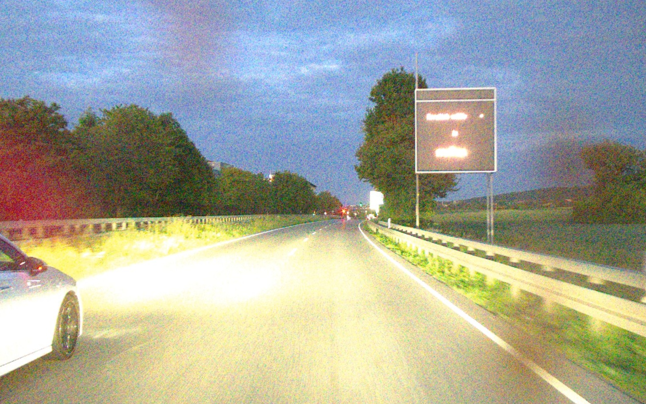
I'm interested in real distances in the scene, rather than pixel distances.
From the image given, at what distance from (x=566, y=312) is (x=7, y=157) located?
46.9 m

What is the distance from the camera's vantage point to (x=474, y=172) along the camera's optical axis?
31109mm

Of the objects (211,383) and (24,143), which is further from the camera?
(24,143)

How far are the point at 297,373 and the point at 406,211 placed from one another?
145 feet

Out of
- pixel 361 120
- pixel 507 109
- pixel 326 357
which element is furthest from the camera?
pixel 361 120

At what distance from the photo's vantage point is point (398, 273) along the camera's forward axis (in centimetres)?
1780

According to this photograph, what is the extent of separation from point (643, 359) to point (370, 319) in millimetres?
3808

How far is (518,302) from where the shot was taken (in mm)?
12816

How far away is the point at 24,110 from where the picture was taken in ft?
163

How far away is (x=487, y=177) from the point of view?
32633mm

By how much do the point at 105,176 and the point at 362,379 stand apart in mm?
58110

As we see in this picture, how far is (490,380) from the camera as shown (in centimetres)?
650

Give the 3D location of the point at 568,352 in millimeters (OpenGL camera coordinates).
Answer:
(2781, -1625, -7808)

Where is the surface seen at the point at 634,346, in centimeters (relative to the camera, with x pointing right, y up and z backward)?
(397, -175, -875)

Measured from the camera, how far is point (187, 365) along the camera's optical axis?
23.0ft

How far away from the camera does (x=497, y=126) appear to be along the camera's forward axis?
30666 mm

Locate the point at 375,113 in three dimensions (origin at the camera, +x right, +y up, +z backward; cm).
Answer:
(446, 715, -5922)

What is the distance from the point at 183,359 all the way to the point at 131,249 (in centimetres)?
1608

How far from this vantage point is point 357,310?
10888mm

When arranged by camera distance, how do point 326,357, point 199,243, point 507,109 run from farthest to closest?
point 507,109 → point 199,243 → point 326,357

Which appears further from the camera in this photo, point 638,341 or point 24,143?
point 24,143

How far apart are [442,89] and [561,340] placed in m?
23.7

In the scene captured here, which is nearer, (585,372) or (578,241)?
(585,372)
